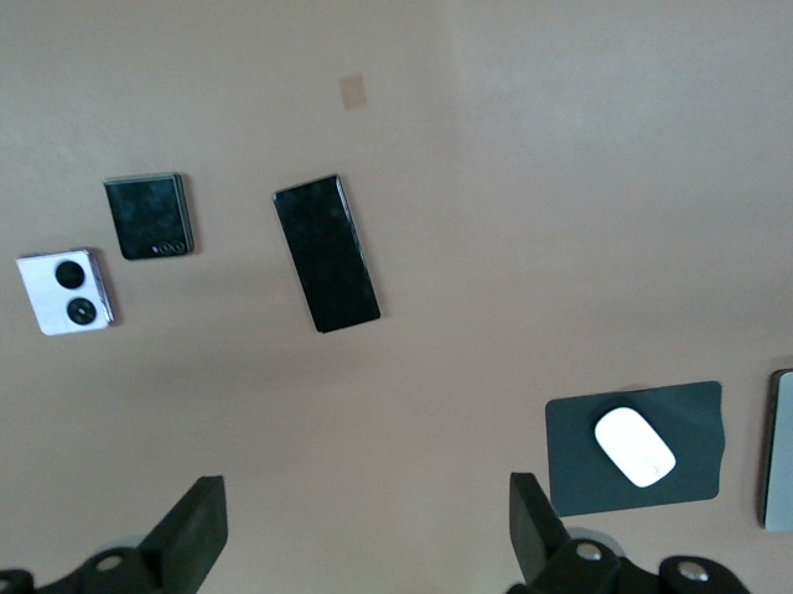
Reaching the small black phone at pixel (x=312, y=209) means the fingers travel 3.1 inches to the left, 5.0 inches up and 13.3 inches forward.
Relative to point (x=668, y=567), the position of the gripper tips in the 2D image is higher.
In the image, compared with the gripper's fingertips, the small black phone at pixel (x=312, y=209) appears higher.
